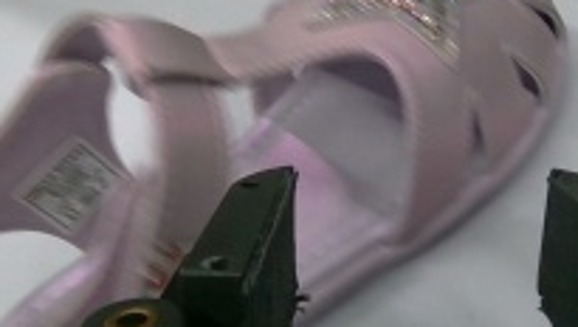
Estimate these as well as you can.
Question: Pixel (370, 288) — depth?
[A] 0.09 m [B] 0.15 m
Answer: [B]

Question: Any idea how far pixel (370, 288) is from pixel (201, 283)?
[A] 0.09 m [B] 0.05 m
Answer: [A]

Question: What's the range from the camera to pixel (576, 38)?
[A] 0.09 m [B] 0.18 m
Answer: [B]

Question: Distance, pixel (576, 108) to pixel (260, 314)?
[A] 0.12 m [B] 0.25 m
Answer: [A]

Question: Pixel (384, 111) or pixel (260, 314), farther from camera?
[A] pixel (260, 314) [B] pixel (384, 111)
Answer: [B]

